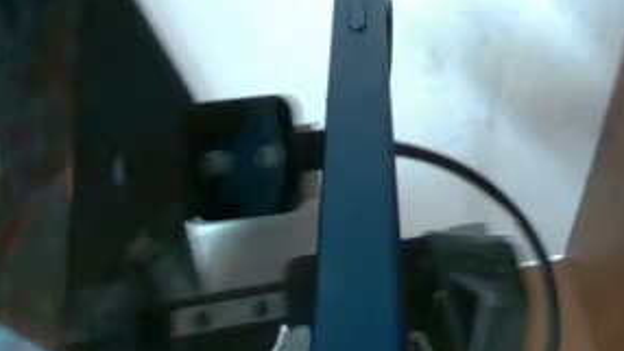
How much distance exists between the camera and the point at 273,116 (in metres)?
0.256

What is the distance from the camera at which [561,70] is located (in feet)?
2.076

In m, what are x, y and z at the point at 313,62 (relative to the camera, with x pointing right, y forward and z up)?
(0.002, 0.588, 0.095)

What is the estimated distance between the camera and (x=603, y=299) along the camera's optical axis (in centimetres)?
88.0

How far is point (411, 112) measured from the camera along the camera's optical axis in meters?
0.668

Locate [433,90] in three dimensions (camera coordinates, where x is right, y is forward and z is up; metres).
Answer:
(0.112, 0.639, 0.079)

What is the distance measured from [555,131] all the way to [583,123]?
0.100 feet

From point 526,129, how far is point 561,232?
12.02 inches

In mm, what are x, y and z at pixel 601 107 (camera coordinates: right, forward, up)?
(295, 697, 69)

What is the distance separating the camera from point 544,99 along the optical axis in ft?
2.198

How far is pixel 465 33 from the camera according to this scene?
0.574m

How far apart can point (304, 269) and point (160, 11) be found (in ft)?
1.097

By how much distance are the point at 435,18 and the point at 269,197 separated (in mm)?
344

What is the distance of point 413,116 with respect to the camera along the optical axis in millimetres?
672

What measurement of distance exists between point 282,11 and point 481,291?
37.9 cm

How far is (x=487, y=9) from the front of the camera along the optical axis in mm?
549

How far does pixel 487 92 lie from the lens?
25.65 inches
